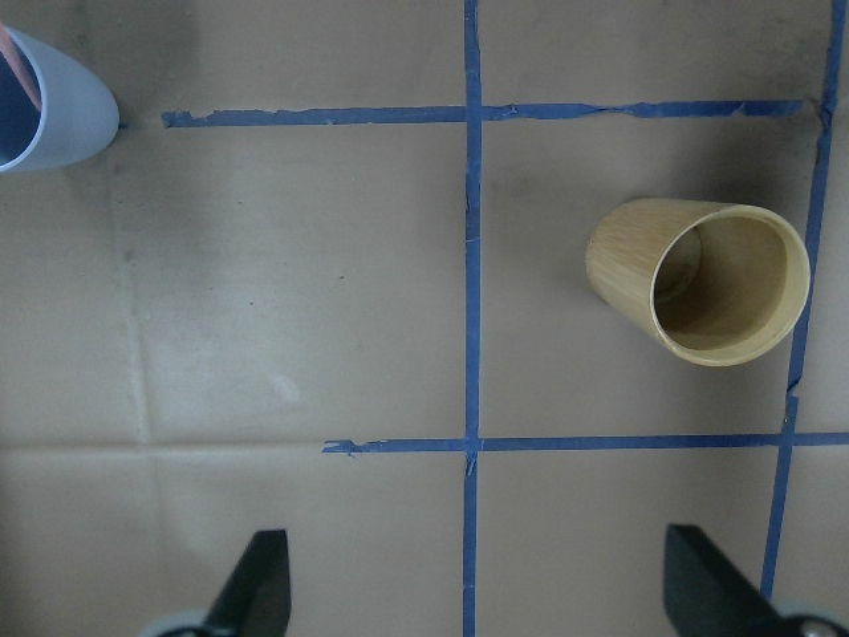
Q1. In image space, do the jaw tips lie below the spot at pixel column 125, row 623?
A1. No

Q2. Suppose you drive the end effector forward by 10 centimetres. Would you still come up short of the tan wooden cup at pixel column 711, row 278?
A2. Yes

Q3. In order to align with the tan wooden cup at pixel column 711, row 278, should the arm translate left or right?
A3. right

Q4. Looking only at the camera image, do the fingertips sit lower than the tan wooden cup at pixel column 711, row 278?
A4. Yes

